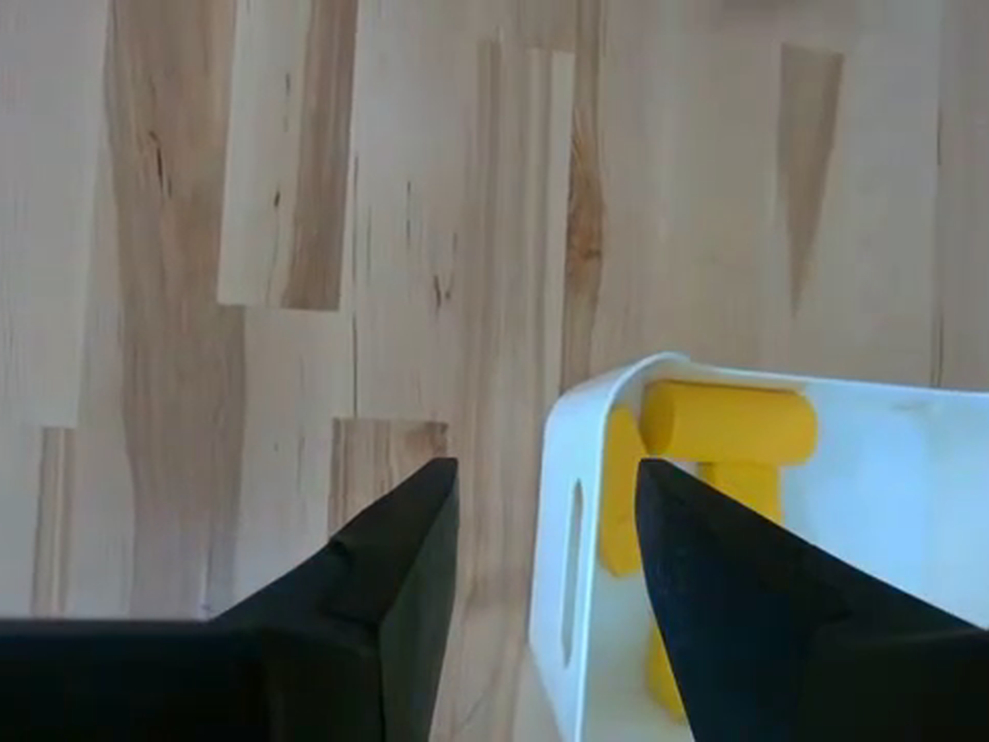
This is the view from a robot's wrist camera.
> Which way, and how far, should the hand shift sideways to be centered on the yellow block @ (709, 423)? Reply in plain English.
For the yellow block @ (709, 423): 0.069 metres to the right.
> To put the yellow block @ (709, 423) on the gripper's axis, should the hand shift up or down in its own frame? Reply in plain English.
In the gripper frame, the vertical direction toward the yellow block @ (709, 423) is down.
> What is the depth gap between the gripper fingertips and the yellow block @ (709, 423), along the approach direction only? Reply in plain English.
0.131 metres from the fingertips.
